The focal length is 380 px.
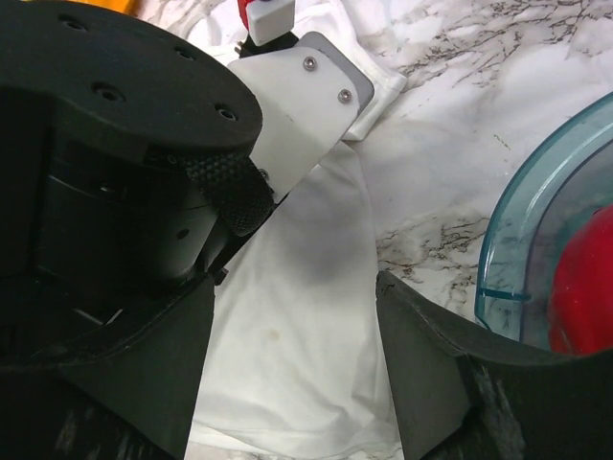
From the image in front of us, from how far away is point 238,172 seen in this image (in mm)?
99

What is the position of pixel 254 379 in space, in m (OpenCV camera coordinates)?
(-0.044, 0.119, 0.302)

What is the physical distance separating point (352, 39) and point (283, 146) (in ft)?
0.524

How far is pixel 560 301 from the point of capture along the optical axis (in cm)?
14.2

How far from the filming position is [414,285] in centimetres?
24.0

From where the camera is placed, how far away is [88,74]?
7.6 centimetres

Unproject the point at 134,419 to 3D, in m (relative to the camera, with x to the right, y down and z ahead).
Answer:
(-0.038, 0.041, 0.081)

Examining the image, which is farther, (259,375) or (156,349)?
(259,375)

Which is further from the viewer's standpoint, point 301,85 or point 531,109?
point 531,109

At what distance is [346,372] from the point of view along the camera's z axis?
0.852 feet

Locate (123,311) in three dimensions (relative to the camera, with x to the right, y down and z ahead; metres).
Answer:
(-0.054, 0.023, 0.109)

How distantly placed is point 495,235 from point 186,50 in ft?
0.409

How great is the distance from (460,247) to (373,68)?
13.8 cm

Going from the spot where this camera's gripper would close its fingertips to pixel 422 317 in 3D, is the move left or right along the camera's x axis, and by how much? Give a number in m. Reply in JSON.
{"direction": "right", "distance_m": 0.035}

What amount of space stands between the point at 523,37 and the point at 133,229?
24.2 cm

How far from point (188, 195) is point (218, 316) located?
0.257 meters

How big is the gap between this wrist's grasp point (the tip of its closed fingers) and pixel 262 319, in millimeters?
165

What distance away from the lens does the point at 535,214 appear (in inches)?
5.39

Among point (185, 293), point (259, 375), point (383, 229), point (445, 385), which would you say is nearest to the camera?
point (445, 385)

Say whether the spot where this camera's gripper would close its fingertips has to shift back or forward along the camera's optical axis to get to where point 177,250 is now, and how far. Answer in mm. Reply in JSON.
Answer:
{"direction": "back", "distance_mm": 44}

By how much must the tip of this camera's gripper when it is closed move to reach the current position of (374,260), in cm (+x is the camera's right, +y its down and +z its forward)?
(5.1, 0.0, 10.8)

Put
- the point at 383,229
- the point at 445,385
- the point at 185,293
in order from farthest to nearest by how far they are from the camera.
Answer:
the point at 383,229 > the point at 185,293 > the point at 445,385

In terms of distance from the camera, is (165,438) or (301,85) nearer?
(165,438)

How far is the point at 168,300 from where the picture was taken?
0.112 m

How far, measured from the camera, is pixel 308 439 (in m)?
0.269

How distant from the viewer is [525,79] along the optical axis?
217mm

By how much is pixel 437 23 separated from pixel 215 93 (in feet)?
0.697
